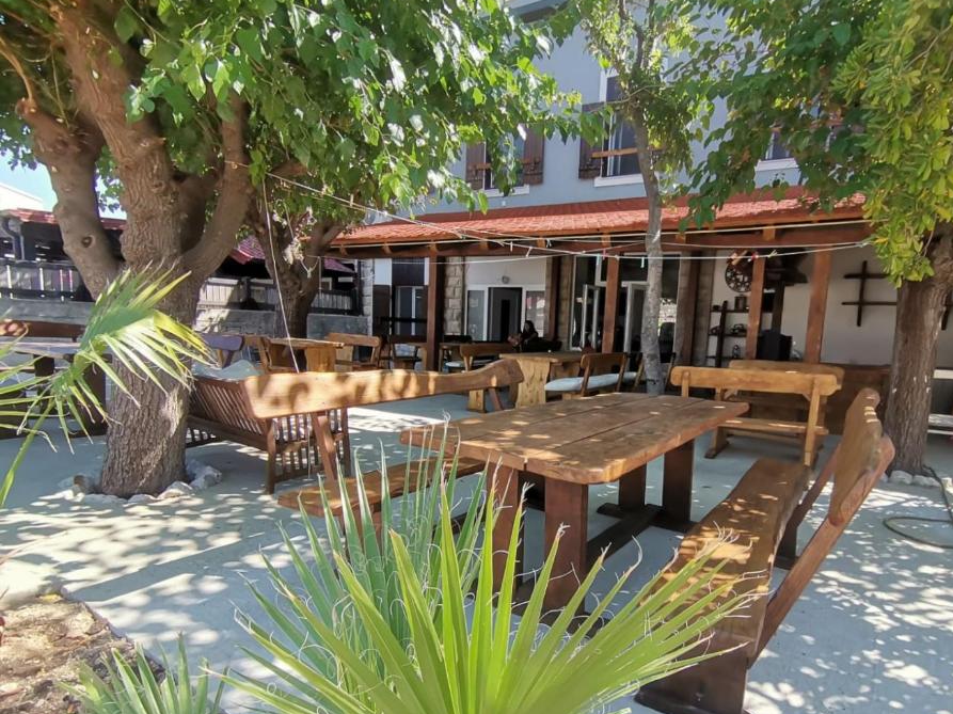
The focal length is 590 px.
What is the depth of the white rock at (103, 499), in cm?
369.5
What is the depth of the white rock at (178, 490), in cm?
391.2
